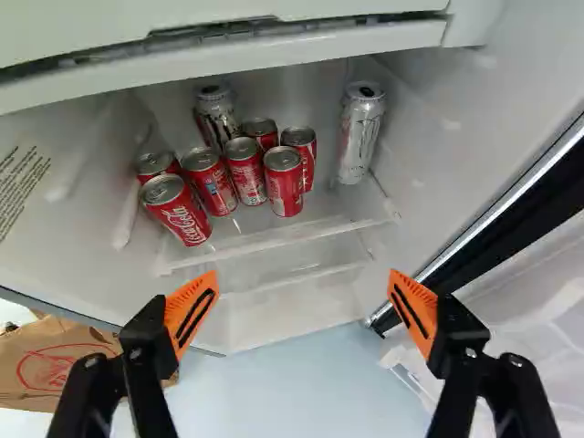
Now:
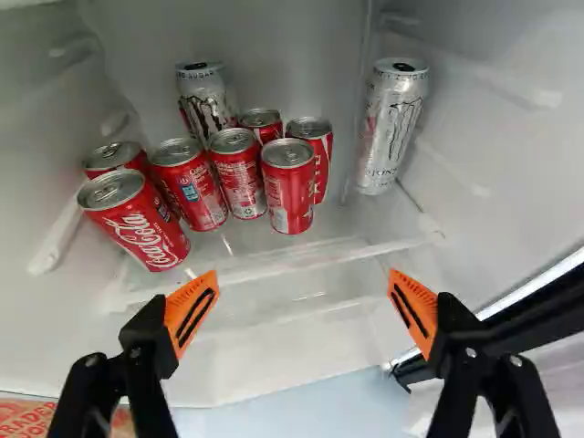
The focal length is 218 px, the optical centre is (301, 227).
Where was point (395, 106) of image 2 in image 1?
[361, 121]
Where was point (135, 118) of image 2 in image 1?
[156, 125]
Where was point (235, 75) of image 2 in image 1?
[237, 85]
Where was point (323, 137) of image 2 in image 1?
[309, 144]
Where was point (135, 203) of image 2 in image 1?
[180, 199]
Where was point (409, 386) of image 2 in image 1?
[383, 333]
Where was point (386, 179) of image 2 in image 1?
[359, 172]
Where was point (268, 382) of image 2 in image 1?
[272, 334]
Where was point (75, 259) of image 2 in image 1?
[137, 238]
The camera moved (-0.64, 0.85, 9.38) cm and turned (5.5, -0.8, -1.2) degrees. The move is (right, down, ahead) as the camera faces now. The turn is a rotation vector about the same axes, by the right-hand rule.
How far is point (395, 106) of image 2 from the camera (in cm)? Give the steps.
Match in image 1: (361, 121)
Lens distortion: small
Without the rotation = (361, 121) rotated by (-5.5, 0.8, 1.2) degrees = (364, 147)
Shift in y = 147 - 106 = 41 px
Pixels from centre = 147 - 227 = -80 px
Depth = (focal length · move down - pixels from centre · move ahead) / shift = (218 · 0.85 - (-80) · 9.38) / 41 = (185.3 - (-750.4)) / 41 = 935.7 / 41 = 22.8 cm
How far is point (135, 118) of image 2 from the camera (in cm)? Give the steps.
Match in image 1: (156, 125)
Lens distortion: small
Without the rotation = (156, 125) rotated by (-5.5, 0.8, 1.2) degrees = (168, 147)
Shift in x = 168 - 135 = 33 px
Pixels from centre = 168 - 301 = -133 px
Depth = (focal length · move right - pixels from centre · move ahead) / shift = (218 · (-0.64) - (-133) · 9.38) / 33 = (-139.52 - (-1247.54)) / 33 = 1108.02 / 33 = 33.6 cm
